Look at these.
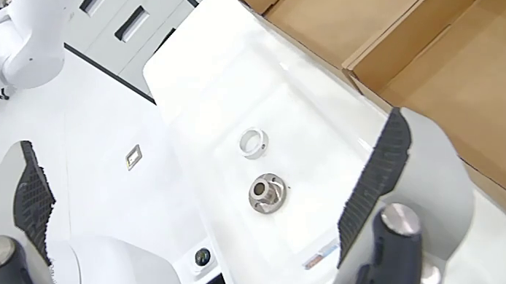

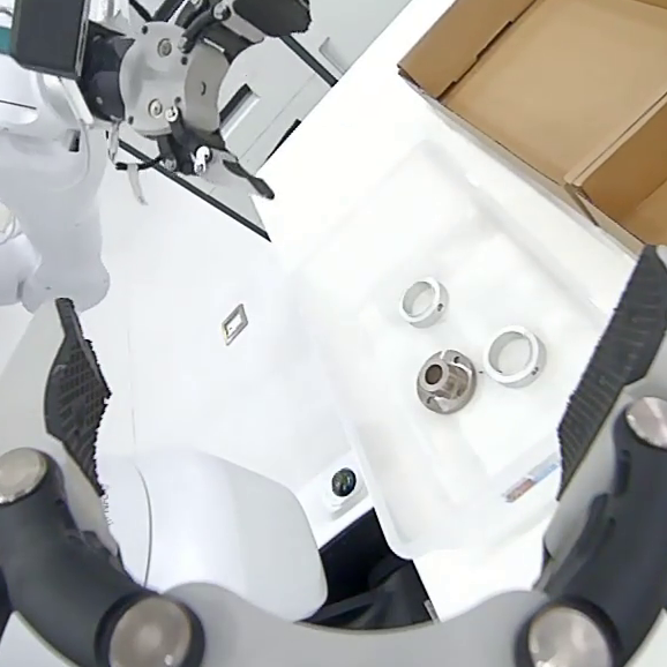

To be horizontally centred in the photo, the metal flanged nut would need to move left.
